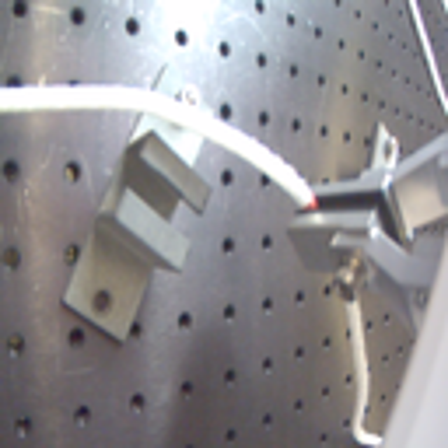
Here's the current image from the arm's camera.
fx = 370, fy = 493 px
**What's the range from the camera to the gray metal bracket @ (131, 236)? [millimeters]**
approx. 123 millimeters

